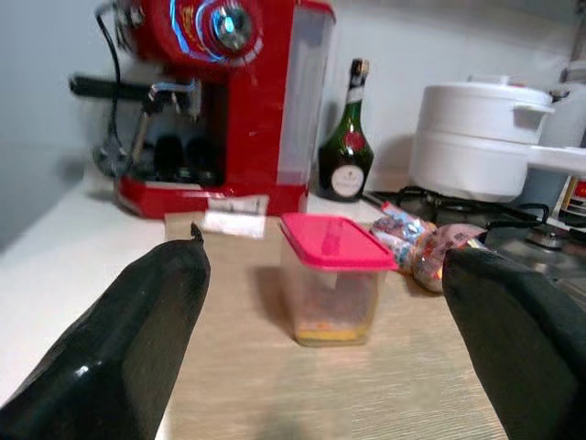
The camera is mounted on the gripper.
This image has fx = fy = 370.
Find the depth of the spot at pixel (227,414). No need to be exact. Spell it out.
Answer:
One hundred eighty-four millimetres.
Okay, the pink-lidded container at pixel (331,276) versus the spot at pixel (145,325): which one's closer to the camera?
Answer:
The spot at pixel (145,325).
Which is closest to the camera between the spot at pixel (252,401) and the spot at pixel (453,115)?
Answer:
The spot at pixel (252,401).
